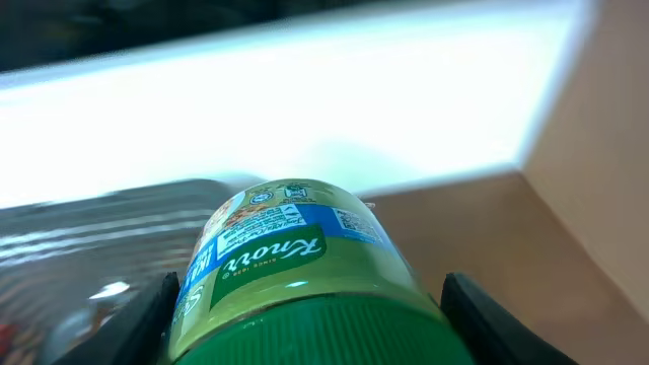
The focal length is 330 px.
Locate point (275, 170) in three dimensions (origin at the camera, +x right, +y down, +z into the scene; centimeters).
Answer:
(-9.2, -2.1, 65.8)

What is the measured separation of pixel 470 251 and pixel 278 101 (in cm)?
45.2

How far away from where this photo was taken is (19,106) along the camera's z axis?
1.572ft

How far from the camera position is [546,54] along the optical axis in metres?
0.563

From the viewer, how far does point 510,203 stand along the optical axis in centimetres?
69.3

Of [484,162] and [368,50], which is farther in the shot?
[484,162]

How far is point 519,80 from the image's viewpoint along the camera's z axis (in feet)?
1.946

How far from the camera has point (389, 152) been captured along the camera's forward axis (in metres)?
0.672

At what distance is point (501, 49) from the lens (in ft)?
1.776

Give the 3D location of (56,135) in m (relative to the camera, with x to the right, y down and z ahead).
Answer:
(-0.424, -0.073, 0.520)

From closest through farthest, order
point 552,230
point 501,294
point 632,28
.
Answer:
point 632,28, point 501,294, point 552,230

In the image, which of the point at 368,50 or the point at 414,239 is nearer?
the point at 368,50

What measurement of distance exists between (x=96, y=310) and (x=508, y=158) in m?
0.879

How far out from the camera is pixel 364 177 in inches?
28.21

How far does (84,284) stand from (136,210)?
0.218 meters

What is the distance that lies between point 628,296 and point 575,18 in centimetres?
46.3

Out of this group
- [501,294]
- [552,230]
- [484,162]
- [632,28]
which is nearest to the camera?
[632,28]

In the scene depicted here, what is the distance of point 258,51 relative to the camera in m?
0.478

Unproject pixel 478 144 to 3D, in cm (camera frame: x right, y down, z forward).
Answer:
(33.3, -7.8, 69.7)

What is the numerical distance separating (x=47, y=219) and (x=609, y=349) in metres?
0.832

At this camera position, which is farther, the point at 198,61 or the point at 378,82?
the point at 378,82

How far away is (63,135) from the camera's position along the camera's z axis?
1.714 ft

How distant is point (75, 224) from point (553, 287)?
0.760m
